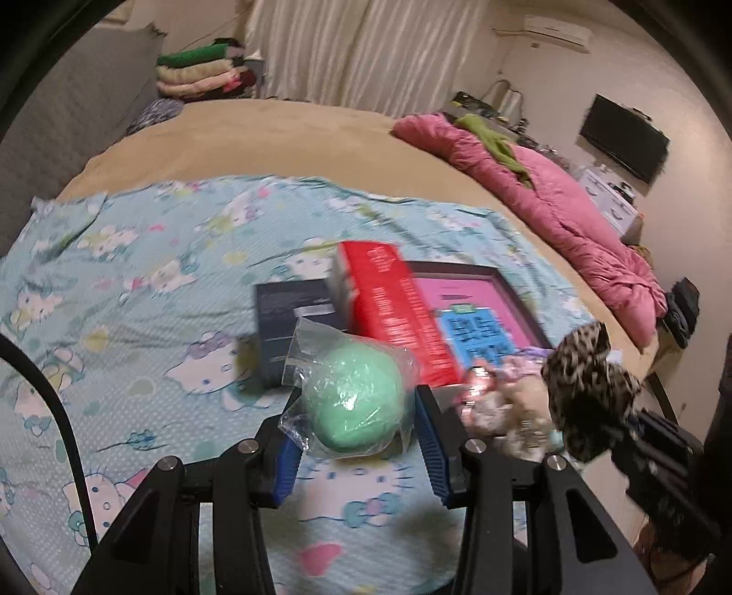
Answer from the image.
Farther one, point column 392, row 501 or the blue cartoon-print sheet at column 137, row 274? It would be the blue cartoon-print sheet at column 137, row 274.
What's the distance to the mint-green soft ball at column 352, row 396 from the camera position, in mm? 90 millimetres from the camera.
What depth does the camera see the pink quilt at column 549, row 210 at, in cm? Estimated at 73.9 centimetres.
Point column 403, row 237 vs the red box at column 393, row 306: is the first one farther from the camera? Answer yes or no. yes
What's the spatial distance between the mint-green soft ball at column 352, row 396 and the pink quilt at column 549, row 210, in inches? I'd say 38.6 inches.
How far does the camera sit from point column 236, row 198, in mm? About 411 millimetres.
